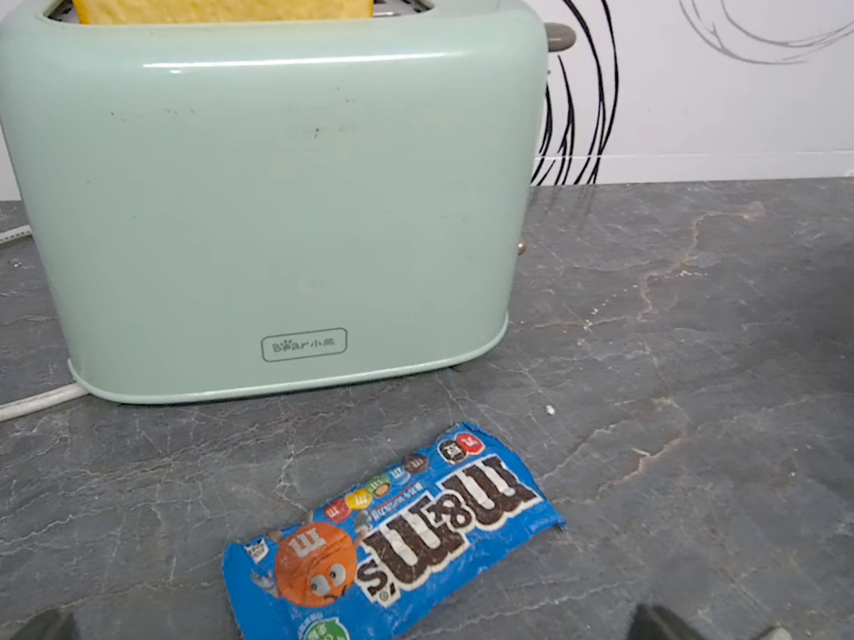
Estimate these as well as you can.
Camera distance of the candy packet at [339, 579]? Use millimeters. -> About 210 millimeters.
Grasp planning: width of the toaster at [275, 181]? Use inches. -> About 8.1 inches.
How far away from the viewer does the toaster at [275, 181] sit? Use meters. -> About 0.224 meters.
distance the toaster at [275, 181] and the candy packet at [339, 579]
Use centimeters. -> About 13.7 centimeters.
